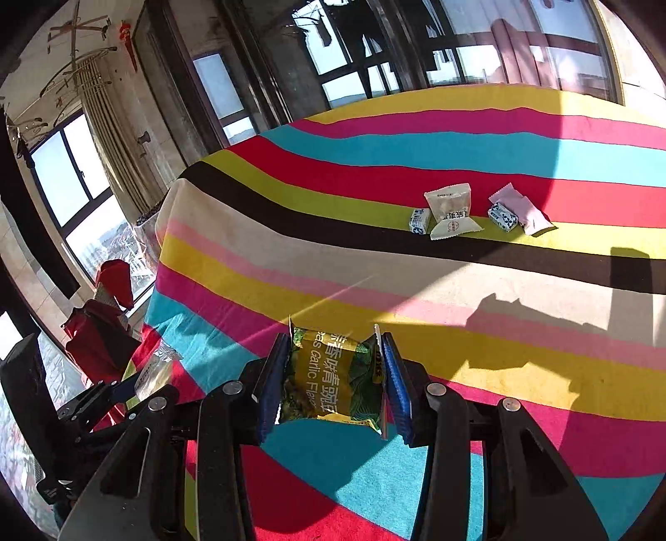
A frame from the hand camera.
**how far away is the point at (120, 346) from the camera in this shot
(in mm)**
605 mm

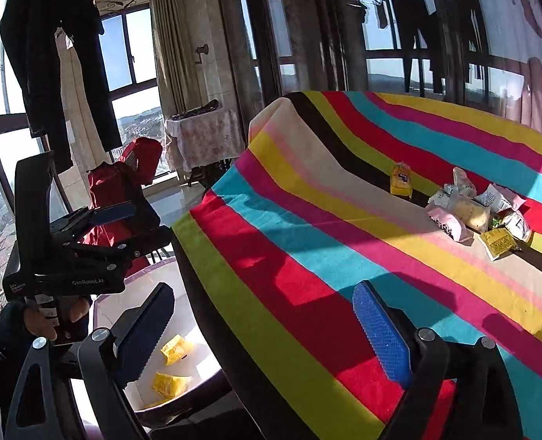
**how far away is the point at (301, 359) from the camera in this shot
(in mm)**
182 mm

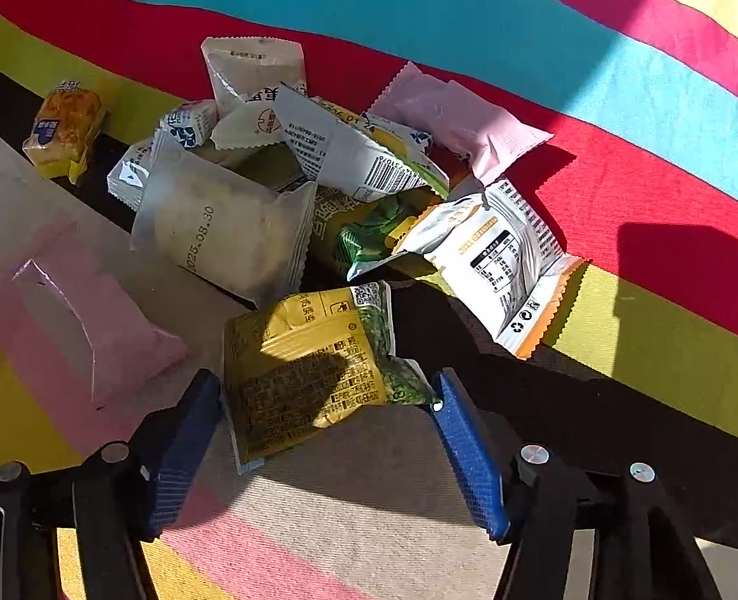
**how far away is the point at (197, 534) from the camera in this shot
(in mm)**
93 mm

